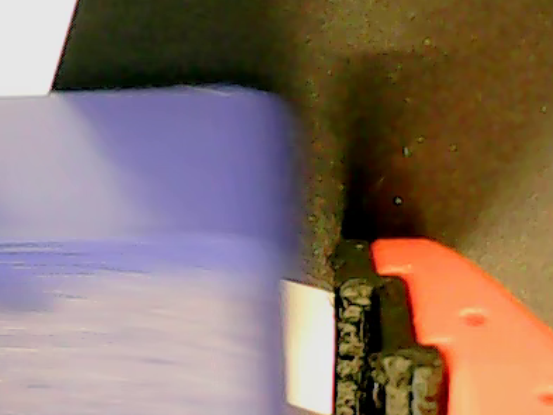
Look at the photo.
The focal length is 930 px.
**Question:** Say the depth of the blue cube at <89, 328>. Measure in inches. A rough figure will do. Digits only.
**Answer:** 3

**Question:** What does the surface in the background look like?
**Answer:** Dark, brownish and speckled

**Question:** Which one is closer up, the spot at pixel <2, 176> or the spot at pixel <318, 270>?
**Answer:** spot at pixel <2, 176>

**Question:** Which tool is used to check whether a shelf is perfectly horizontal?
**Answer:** A spirit level

**Question:** Which is nearer to us in this shot, the spot at pixel <162, 324> or the spot at pixel <391, 189>?
**Answer:** spot at pixel <162, 324>

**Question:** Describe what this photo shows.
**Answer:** A large, blurry bluish-purple object with a rounded corner fills the left side of the view. On the right is an orange-red gripper finger with a rough black pad. Behind them is a dark, brownish surface, with a white shape in the top left corner.

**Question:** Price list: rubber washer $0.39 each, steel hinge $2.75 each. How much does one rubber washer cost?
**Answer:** $0.39

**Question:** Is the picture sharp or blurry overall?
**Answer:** Mostly blurry and grainy

